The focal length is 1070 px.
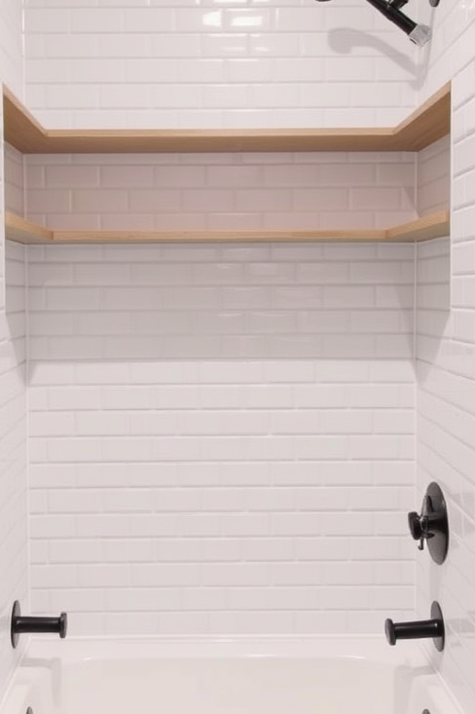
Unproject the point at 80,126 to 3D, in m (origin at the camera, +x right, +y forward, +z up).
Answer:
(-0.45, 3.11, 0.66)

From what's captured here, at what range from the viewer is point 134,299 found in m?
3.16

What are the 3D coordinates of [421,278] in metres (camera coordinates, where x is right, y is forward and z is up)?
(0.53, 3.09, 0.22)

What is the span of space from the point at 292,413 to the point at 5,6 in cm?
136

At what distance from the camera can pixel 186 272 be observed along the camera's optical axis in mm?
3163

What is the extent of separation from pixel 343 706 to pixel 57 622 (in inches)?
33.2

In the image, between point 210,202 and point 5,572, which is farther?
point 210,202

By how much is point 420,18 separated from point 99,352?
4.32 ft

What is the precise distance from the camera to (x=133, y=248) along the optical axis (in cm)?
316

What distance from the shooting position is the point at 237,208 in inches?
124

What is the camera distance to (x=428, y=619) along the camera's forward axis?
286 cm

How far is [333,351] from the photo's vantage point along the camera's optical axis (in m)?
3.17

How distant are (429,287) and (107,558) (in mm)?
1223

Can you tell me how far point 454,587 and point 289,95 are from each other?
147cm

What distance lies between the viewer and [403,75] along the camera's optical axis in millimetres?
3107

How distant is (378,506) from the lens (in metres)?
3.16

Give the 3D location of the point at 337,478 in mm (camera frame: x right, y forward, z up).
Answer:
(296, 3156, -362)

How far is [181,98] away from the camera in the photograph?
3.12 m

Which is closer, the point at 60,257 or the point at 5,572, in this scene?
the point at 5,572

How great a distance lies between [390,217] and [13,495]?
135cm

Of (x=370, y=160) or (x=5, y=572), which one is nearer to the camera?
(x=5, y=572)
